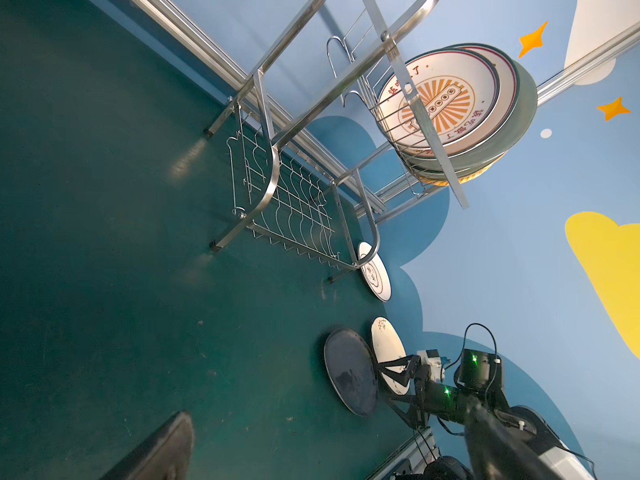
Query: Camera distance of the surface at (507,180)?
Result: 78.1 cm
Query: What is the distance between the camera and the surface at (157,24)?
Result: 46.2 cm
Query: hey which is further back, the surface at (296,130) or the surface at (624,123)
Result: The surface at (624,123)
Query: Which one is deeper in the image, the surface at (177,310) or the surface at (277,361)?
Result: The surface at (277,361)
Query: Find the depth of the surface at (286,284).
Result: 49.2 cm
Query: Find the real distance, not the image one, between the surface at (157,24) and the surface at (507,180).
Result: 87.3 cm
